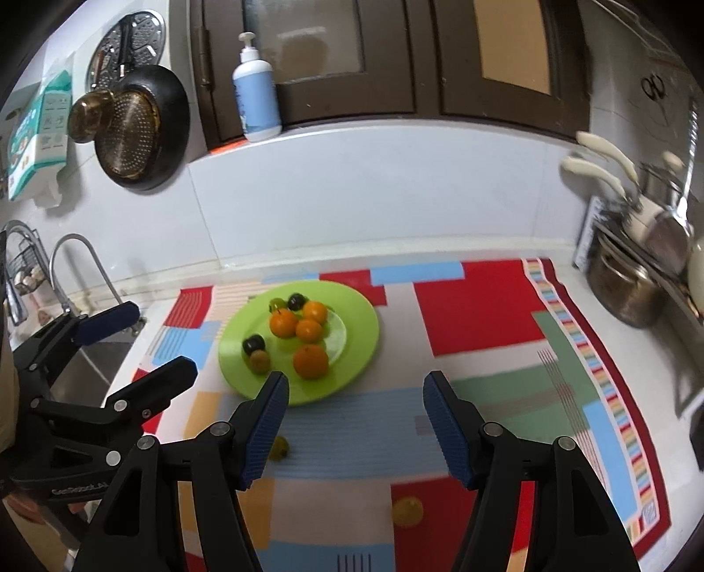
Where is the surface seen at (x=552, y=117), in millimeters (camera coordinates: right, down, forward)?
(374, -354, 320)

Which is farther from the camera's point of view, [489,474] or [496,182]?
[496,182]

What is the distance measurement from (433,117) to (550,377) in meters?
0.424

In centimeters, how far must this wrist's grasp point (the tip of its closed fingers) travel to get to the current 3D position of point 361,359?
17.9

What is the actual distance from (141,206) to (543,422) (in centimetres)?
69.2

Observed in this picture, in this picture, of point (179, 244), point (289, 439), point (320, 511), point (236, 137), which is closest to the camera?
point (320, 511)

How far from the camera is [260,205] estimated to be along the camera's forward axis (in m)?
0.389

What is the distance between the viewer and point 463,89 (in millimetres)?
317

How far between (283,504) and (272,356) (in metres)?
0.190

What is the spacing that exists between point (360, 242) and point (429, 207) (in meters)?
0.126

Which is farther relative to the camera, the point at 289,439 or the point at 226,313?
the point at 226,313

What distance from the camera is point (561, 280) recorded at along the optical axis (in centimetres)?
40.4

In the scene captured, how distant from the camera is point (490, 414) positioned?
24.8 centimetres

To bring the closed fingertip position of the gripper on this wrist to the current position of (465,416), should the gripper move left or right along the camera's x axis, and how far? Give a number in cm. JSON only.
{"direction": "right", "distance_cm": 3.6}

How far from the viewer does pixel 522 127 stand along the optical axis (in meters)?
0.346

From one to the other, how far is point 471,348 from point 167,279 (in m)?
0.561

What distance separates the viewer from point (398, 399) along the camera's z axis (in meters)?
0.279

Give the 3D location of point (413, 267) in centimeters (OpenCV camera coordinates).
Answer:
(9.6, -5.8, 44.1)

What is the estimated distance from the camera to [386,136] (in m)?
0.326

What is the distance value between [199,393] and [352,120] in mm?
455

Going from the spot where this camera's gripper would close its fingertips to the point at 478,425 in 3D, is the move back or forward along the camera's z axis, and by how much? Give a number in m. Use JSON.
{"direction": "back", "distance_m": 0.053}

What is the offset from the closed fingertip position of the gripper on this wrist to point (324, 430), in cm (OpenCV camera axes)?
(-3.5, 9.6, 12.9)

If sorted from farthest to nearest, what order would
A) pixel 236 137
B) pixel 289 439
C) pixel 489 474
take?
pixel 236 137, pixel 289 439, pixel 489 474

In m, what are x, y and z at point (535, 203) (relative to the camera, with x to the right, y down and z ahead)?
(0.318, -0.175, 0.381)

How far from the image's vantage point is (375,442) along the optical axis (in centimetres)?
24.3

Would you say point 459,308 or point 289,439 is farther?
point 459,308

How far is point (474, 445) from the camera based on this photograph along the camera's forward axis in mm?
68
